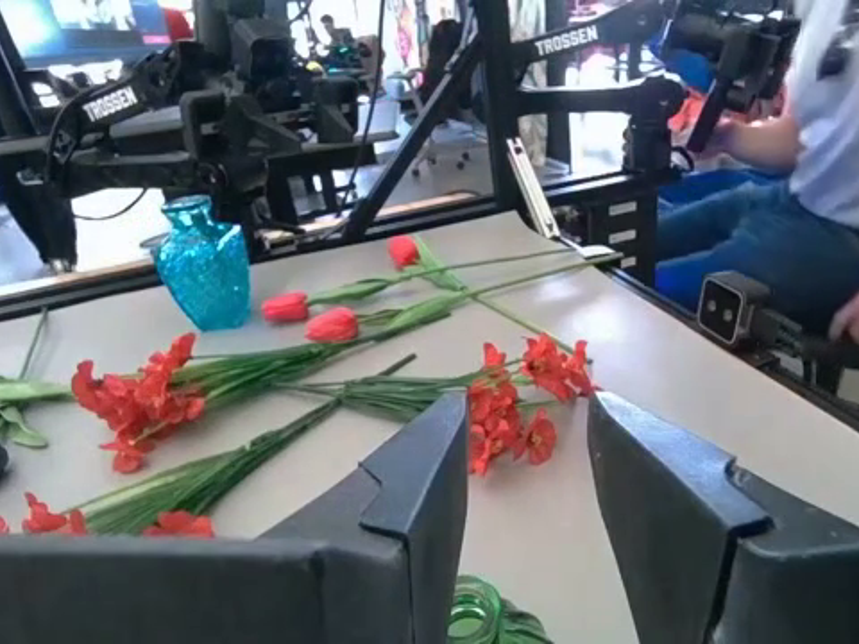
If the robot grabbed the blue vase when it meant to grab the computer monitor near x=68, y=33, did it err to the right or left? right
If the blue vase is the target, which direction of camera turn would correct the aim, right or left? left
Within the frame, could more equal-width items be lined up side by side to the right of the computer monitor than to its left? yes
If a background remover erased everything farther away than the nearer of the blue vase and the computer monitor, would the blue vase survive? yes
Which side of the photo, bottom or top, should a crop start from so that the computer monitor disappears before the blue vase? top
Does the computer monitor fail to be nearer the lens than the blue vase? yes
